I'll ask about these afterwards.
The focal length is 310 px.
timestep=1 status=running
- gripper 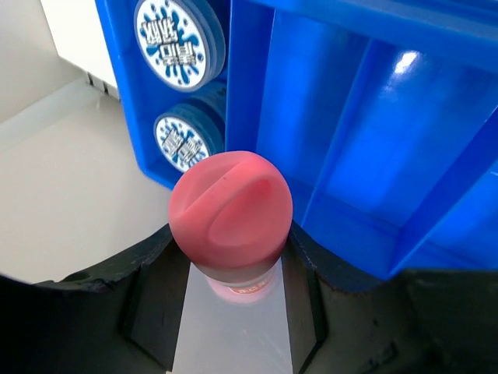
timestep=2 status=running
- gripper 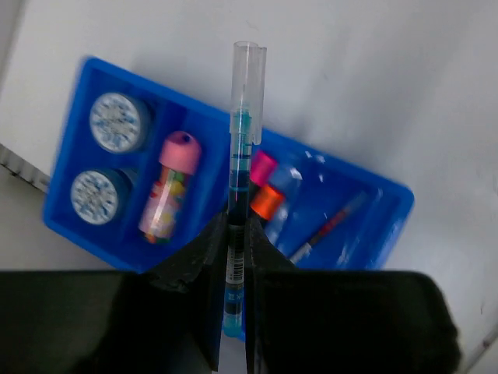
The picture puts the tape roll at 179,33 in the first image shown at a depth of 19.0 cm.
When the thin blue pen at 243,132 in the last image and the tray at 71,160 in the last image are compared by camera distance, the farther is the tray.
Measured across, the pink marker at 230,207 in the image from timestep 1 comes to 4.7 cm.
